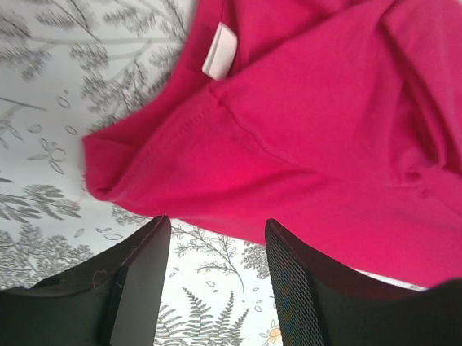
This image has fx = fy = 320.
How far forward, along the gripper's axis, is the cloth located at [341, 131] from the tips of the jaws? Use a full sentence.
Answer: Along where the gripper points, the separation between its tips and the cloth is 93mm.
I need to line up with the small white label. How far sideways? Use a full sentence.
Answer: To line the gripper up with the small white label, it needs to move 4mm right.
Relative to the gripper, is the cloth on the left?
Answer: no
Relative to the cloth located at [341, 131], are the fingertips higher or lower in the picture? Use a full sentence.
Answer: In the picture, the fingertips appear lower than the cloth located at [341, 131].
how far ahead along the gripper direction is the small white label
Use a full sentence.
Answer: In the pointing direction, the distance still to close between the jaws and the small white label is 91mm.
